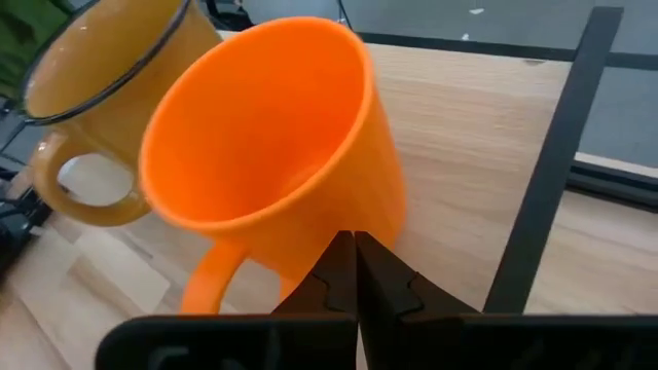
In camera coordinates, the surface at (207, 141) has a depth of 14.8 cm.
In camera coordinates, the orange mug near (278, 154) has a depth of 17.9 cm.
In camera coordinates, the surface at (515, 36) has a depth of 131.0 cm.
